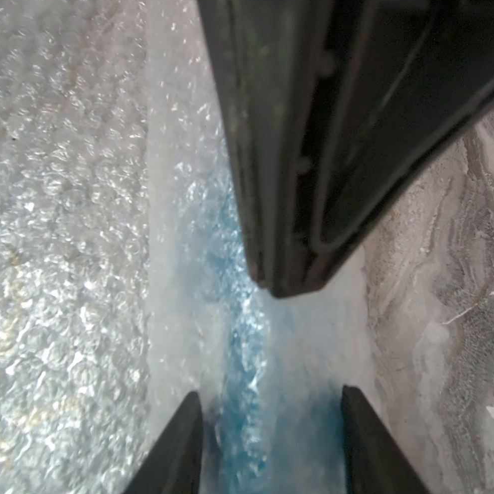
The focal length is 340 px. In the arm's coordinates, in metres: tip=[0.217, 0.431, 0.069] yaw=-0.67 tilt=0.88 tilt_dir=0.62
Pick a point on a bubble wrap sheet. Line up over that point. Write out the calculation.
Bubble wrap sheet: at (15, 110)
Spot straight below the gripper: (237, 392)
Gap right in the picture ≈ -0.105 m
Gap up in the picture ≈ 0.107 m
Picture right, in the arm's axes = (cos(yaw), sin(yaw)) = (cos(-0.67), sin(-0.67)) = (0.784, -0.621)
Picture up, in the arm's axes = (-sin(yaw), cos(yaw)) = (0.621, 0.784)
Move = gap right × picture right + gap up × picture up = -0.105 × (0.784, -0.621) + 0.107 × (0.621, 0.784) = (-0.016, 0.149) m
New position = tip + move = (0.217, 0.431) + (-0.016, 0.149) = (0.201, 0.580) m
Distance to move = √((-0.016)² + 0.149²) = 0.150 m
Lined up before the move (within 0.02 m)? 0.150 ≥ 0.02, so no
